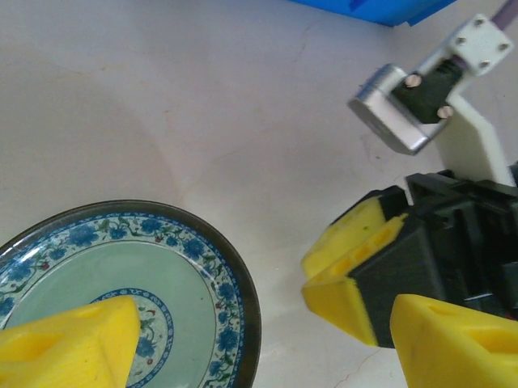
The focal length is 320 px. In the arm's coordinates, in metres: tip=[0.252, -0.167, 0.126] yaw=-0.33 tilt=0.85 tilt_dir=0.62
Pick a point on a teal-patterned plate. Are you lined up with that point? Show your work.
Teal-patterned plate: pixel (180, 284)
Where the gripper would land if lowered straight down: (163, 288)
Offset right in the image ≈ 0.009 m
Offset up in the image ≈ 0.002 m
Image right, in the arm's axes = (cos(yaw), sin(yaw)) = (cos(-0.33), sin(-0.33)) = (0.946, -0.324)
Image up, in the arm's axes = (-sin(yaw), cos(yaw)) = (0.324, 0.946)
Move = offset right × image right + offset up × image up = 0.009 × (0.946, -0.324) + 0.002 × (0.324, 0.946) = (0.009, -0.001) m
New position = tip + move = (0.252, -0.167) + (0.009, -0.001) = (0.261, -0.168) m
Distance to move = √(0.009² + (-0.001)²) = 0.009 m
Lined up (within 0.02 m)? 0.009 < 0.02, so yes
